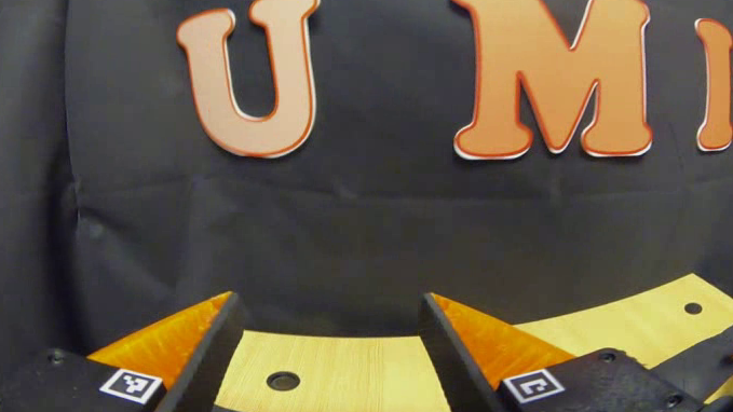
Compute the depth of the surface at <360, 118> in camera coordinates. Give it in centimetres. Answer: 47.2 centimetres
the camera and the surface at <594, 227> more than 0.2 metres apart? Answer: Yes
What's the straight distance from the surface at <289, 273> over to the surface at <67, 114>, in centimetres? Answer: 58.5 centimetres
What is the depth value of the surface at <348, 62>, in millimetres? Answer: 445 millimetres
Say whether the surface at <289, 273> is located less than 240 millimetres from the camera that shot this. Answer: No
